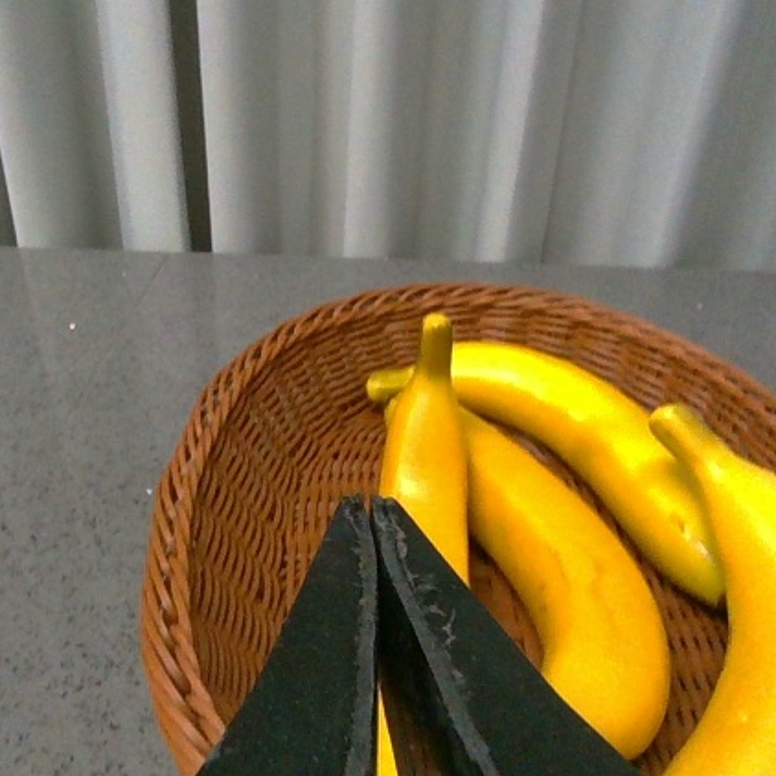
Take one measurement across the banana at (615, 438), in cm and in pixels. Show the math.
Physical size: about 4.1 cm
Opposite edges: (583, 477), (640, 409)
Size in pixels = sqrt((640 - 583)^2 + (477 - 409)^2) = 89 px
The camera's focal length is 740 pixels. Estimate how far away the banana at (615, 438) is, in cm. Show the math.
Distance from the camera = focal length * physical size / size in pixels = 740 * 4.1 / 89 = 34.1 cm
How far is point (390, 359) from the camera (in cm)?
40.8
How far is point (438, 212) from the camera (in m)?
0.625
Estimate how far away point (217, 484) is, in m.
0.300
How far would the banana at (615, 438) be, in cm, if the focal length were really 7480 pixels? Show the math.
Distance from the camera = focal length * physical size / size in pixels = 7480 * 4.1 / 89 = 344.6 cm
